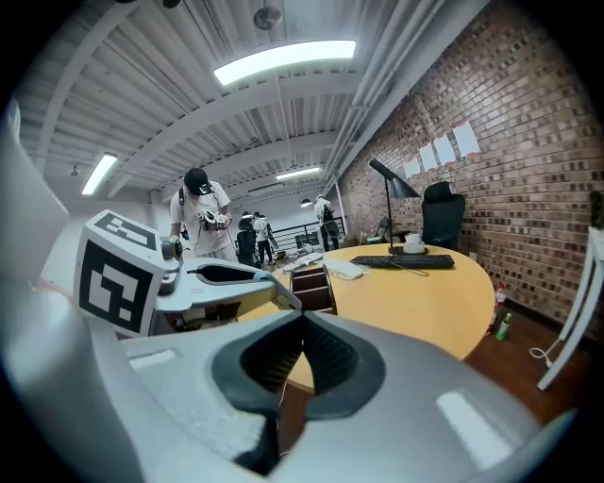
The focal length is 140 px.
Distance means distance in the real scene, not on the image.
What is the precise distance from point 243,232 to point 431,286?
2.151 m

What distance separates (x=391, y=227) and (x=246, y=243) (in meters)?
1.947

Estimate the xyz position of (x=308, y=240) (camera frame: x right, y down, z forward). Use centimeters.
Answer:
(15.3, 0.1, 486.5)

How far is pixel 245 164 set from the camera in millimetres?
2959

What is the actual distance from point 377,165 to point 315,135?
303.4 cm

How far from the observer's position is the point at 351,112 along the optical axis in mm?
1803

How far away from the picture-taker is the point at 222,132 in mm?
2090

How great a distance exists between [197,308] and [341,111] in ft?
11.402

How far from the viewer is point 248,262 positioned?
7.047 ft

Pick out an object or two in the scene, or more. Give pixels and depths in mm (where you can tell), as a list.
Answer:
- black desk lamp (401, 188): 602 mm
- organiser (312, 289)
- keyboard (401, 262): 510 mm

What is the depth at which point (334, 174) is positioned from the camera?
4.948 m

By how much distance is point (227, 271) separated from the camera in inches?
6.65

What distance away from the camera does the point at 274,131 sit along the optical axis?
2533mm

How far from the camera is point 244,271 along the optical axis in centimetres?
17.8

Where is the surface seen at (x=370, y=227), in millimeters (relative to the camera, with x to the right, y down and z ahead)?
(1700, -312, 3437)

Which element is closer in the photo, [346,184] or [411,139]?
[411,139]

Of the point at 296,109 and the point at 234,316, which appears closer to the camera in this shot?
the point at 234,316
